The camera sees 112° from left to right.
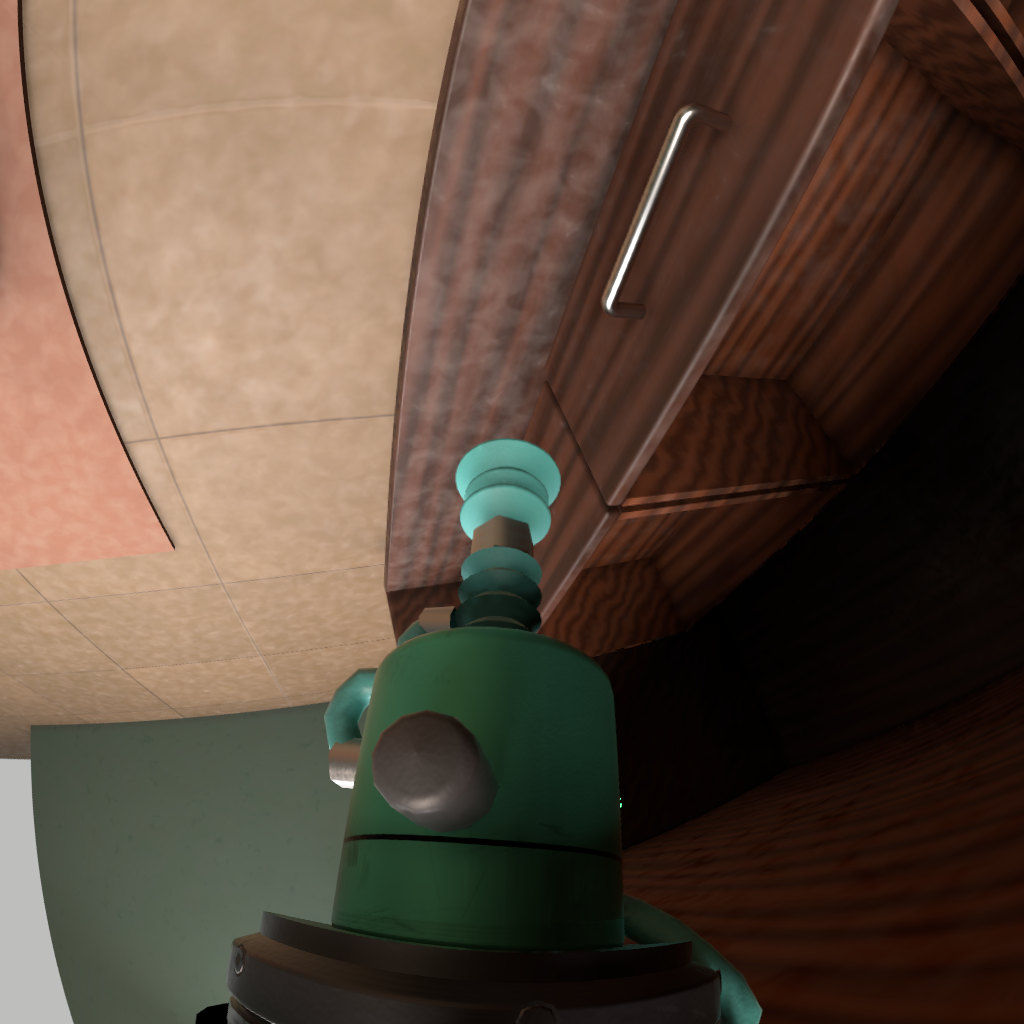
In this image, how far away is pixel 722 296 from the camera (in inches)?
14.95

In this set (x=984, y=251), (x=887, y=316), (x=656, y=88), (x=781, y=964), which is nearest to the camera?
(x=781, y=964)

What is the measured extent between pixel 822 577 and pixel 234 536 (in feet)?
4.430

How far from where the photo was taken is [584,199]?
549 mm

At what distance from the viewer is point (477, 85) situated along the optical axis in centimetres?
40.2

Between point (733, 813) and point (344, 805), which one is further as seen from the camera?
point (344, 805)

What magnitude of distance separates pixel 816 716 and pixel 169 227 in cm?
158.8

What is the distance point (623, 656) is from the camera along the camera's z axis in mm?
1276

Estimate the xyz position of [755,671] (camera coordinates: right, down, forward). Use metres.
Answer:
(0.669, 0.438, 1.290)

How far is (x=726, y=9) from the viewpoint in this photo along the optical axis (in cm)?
27.2

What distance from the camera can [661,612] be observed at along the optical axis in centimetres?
129.2

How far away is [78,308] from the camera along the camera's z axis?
0.529 m

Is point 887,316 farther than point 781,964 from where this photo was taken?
Yes

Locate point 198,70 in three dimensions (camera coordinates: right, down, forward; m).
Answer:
(-0.349, -0.491, 0.360)

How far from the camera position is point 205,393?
2.445ft

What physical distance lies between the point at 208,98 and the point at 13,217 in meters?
0.302

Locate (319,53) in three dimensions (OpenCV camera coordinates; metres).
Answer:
(-0.215, -0.512, 0.399)

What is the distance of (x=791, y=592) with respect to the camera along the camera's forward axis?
1.159m

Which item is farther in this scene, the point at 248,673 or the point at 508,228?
the point at 248,673

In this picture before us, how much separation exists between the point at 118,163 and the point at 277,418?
514 millimetres

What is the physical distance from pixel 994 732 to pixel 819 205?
731 millimetres

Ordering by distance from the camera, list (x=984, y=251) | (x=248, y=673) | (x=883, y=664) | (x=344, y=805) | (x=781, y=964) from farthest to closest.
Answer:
(x=344, y=805) > (x=248, y=673) > (x=883, y=664) > (x=984, y=251) > (x=781, y=964)

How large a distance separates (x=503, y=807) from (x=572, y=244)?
26.26 inches
